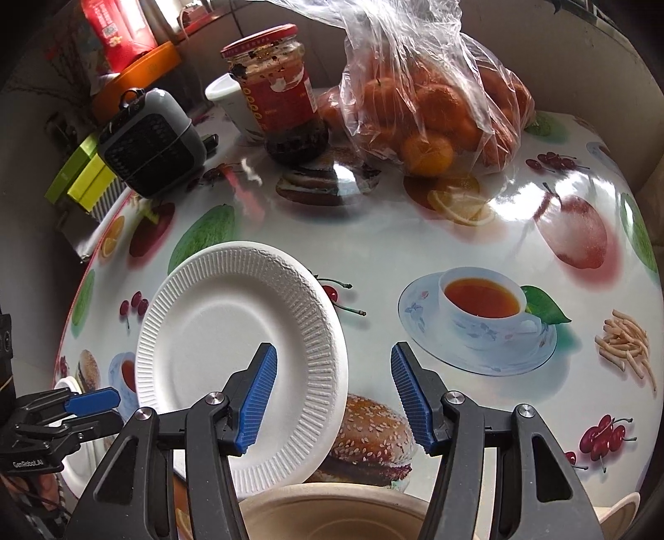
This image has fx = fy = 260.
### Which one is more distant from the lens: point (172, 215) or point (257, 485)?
point (172, 215)

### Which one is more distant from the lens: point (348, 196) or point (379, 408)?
point (348, 196)

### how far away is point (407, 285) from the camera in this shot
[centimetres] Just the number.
15.5

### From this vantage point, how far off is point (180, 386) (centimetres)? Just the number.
15.7

